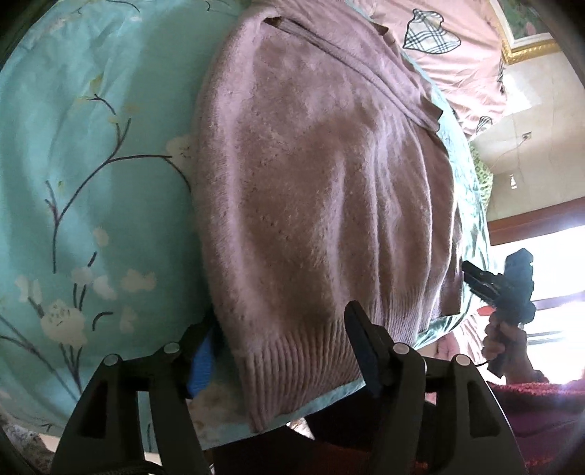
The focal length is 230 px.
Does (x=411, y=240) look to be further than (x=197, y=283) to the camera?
Yes

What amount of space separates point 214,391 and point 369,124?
0.27 metres

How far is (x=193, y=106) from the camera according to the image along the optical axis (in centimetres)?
11.6

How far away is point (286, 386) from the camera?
0.11 meters

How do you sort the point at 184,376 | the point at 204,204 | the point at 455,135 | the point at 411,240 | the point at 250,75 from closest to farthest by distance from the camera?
the point at 184,376 < the point at 204,204 < the point at 250,75 < the point at 411,240 < the point at 455,135

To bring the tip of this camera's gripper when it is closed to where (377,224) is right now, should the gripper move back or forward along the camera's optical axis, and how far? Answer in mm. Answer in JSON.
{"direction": "forward", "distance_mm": 49}

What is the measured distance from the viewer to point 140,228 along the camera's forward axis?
0.09m

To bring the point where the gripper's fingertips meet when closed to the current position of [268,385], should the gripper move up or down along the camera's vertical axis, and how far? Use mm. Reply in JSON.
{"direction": "down", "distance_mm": 38}

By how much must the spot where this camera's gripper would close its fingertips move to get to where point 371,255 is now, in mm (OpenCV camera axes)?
(63, -28, 32)

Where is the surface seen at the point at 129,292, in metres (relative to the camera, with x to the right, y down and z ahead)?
(-0.075, 0.022, 0.085)

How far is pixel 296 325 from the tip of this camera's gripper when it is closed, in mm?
15

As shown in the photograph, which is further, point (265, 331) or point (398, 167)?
point (398, 167)

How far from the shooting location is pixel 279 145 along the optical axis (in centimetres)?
14.0

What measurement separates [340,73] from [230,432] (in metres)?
0.35

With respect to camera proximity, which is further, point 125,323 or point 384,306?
point 384,306

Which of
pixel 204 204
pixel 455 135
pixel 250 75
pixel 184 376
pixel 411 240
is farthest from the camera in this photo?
pixel 455 135

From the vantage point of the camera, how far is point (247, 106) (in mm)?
130

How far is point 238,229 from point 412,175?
0.24 metres

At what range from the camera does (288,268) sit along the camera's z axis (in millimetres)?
125

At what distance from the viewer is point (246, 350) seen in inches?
3.82

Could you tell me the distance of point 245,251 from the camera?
0.365ft

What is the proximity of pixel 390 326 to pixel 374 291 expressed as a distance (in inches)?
1.81

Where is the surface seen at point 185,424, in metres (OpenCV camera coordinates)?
(-0.027, 0.046, 0.040)

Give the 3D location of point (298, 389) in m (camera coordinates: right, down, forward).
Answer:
(0.006, 0.084, 0.113)

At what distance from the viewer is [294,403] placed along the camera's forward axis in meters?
0.11

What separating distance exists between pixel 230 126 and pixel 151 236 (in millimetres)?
77

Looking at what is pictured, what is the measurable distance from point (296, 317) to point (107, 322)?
100 mm
